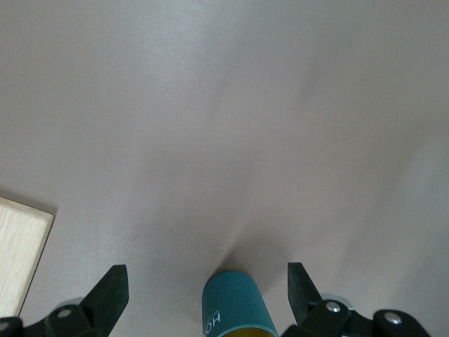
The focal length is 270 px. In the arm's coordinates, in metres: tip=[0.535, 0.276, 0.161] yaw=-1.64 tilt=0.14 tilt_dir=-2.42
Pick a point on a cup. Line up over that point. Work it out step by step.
Cup: pixel (235, 307)
Going straight down, the gripper lands at: (201, 190)
Offset right in the image ≈ 0.030 m
Offset up in the image ≈ -0.113 m
Image right, in the arm's axes = (cos(yaw), sin(yaw)) = (cos(-1.64), sin(-1.64)) = (-0.069, -0.998)
Image up, in the arm's axes = (-sin(yaw), cos(yaw)) = (0.998, -0.069)
Move = offset right × image right + offset up × image up = 0.030 × (-0.069, -0.998) + (-0.113) × (0.998, -0.069) = (-0.115, -0.022) m
New position = tip + move = (0.535, 0.276) + (-0.115, -0.022) = (0.420, 0.254) m
Length of the move = √((-0.115)² + (-0.022)²) = 0.117 m
Lined up to begin with (within 0.02 m)? 0.117 ≥ 0.02, so no
